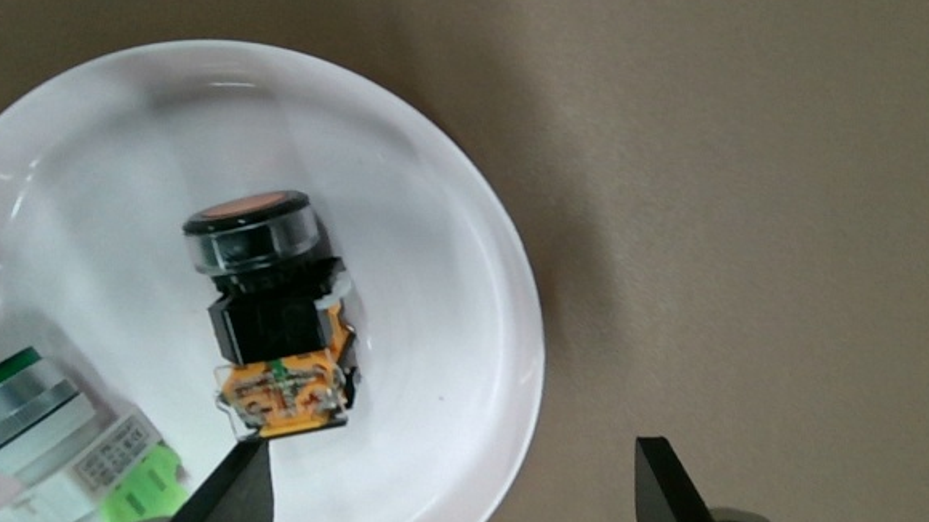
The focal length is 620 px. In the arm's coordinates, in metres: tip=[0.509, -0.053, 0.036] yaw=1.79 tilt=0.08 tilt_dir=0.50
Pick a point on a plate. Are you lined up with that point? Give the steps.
Plate: at (146, 135)
Going straight down, the gripper lands at: (456, 380)
Offset right in the image ~ -0.092 m
Offset up in the image ~ 0.082 m
Image right, in the arm's axes = (cos(yaw), sin(yaw)) = (cos(1.79), sin(1.79)) = (-0.217, 0.976)
Image up, in the arm's axes = (-sin(yaw), cos(yaw)) = (-0.976, -0.217)
Move = offset right * image right + offset up * image up = -0.092 * (-0.217, 0.976) + 0.082 * (-0.976, -0.217) = (-0.060, -0.108) m
Goal = tip + move = (0.509, -0.053) + (-0.060, -0.108) = (0.449, -0.161) m
Length of the move = sqrt((-0.060)**2 + (-0.108)**2) = 0.124 m
Lined up (within 0.02 m)? 0.124 >= 0.02, so no
